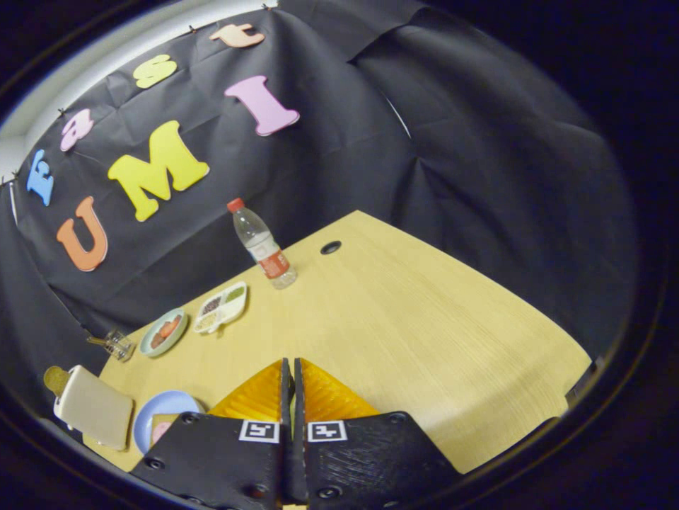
Depth of the spot at pixel column 145, row 202 minus depth of the tray seen at column 222, row 307?
~9.8 cm.
Which one is less deep in the scene, the spot at pixel column 254, row 218 or the spot at pixel column 208, row 131?
The spot at pixel column 254, row 218.
Compare the depth of the spot at pixel column 223, row 95 and the spot at pixel column 371, row 374; which is closer to the camera?
The spot at pixel column 371, row 374.
Quick one: the spot at pixel column 219, row 171 or the spot at pixel column 322, row 171, which is farther out from the camera?
The spot at pixel column 322, row 171.
In the actual world, the tray seen at column 222, row 307 is how far from the spot at pixel column 145, row 202?
~56.9 cm.
